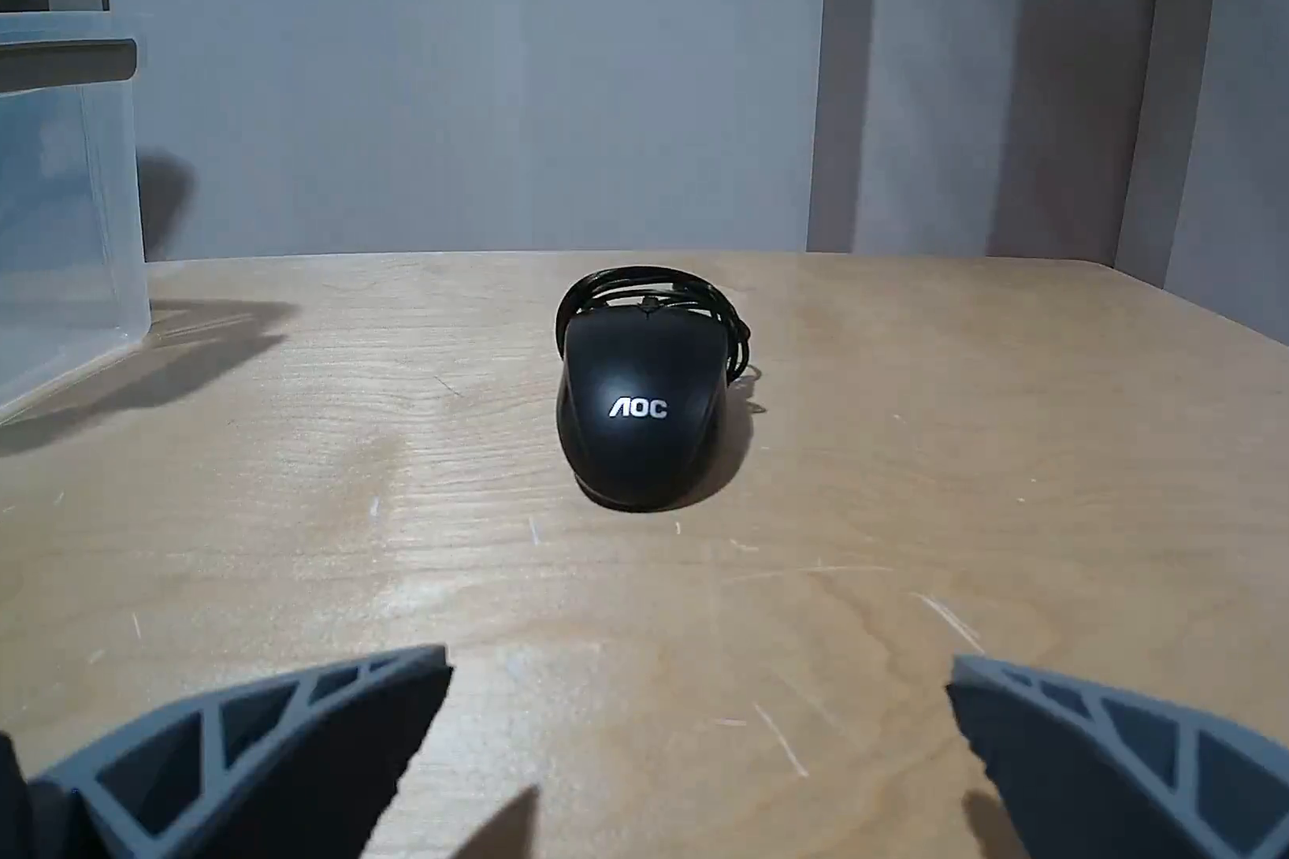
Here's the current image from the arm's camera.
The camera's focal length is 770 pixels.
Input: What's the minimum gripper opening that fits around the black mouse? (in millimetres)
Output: 55
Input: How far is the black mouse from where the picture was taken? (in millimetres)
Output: 250
